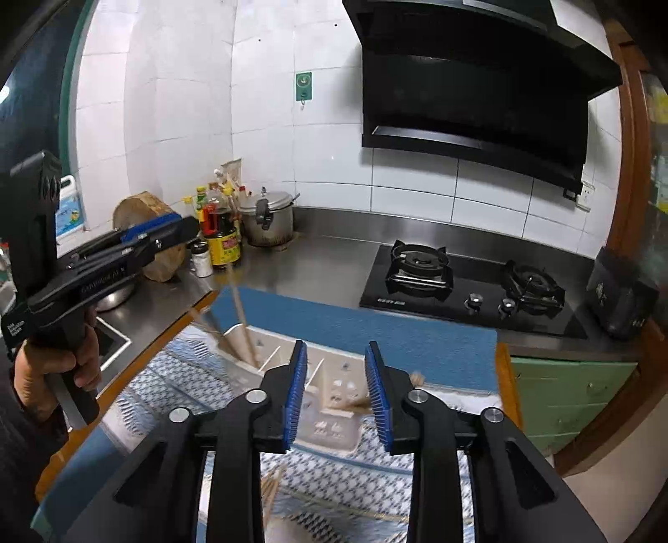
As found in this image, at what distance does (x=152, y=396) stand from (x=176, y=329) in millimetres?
221

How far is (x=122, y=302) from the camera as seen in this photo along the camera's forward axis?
0.635 meters

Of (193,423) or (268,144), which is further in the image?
(268,144)

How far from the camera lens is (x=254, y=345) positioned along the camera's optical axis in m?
0.337

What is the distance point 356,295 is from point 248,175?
0.795 metres

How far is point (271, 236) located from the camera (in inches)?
37.37

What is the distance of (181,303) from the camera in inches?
25.53

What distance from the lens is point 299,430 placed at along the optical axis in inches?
11.86

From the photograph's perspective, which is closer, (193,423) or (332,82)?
(193,423)

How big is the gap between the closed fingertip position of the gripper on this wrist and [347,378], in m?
0.191

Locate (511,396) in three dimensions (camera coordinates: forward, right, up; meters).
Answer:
(0.363, 0.336, -0.211)

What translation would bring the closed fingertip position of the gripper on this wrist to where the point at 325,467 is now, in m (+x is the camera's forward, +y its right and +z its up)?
(0.159, -0.011, -0.215)

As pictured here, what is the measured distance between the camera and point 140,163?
2.265 ft

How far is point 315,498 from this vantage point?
247 millimetres

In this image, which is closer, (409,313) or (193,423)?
(193,423)

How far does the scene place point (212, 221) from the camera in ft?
2.485

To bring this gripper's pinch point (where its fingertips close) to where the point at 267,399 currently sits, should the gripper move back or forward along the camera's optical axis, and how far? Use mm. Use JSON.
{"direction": "back", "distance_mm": 54}

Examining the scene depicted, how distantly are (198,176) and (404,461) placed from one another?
1107 mm

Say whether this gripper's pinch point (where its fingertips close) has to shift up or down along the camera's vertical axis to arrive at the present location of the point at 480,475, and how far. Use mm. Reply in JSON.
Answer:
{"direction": "down", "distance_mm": 17}

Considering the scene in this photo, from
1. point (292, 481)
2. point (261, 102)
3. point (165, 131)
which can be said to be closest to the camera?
point (292, 481)

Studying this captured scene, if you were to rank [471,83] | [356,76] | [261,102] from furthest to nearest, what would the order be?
[261,102], [356,76], [471,83]

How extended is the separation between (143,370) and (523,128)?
128.1 cm

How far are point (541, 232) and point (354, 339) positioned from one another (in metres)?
0.930

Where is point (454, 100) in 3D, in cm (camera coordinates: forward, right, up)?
(62.6, 40.5, 61.2)

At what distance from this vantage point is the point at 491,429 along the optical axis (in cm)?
5.8

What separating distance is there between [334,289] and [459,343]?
0.375 m

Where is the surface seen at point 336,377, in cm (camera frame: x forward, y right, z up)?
(30.9, 0.4, -11.8)
